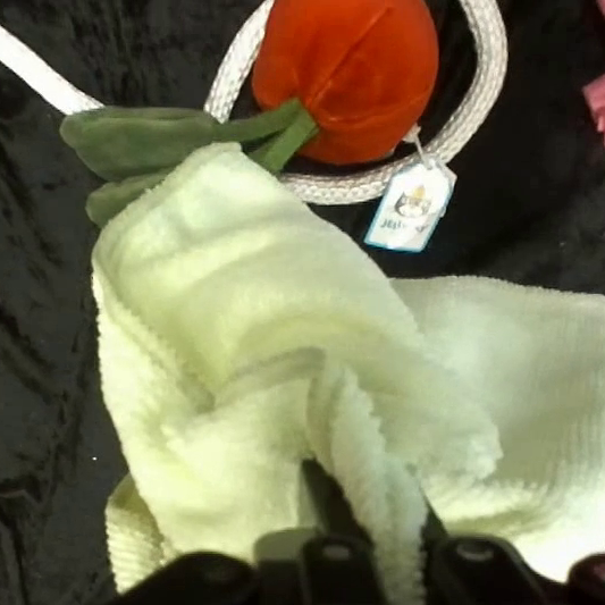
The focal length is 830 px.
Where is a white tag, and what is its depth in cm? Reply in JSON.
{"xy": [422, 185], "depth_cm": 41.4}
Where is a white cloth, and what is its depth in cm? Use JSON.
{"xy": [362, 344], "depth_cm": 17.6}
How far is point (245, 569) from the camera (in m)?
0.122
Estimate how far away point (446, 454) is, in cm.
16.4
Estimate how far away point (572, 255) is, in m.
0.431
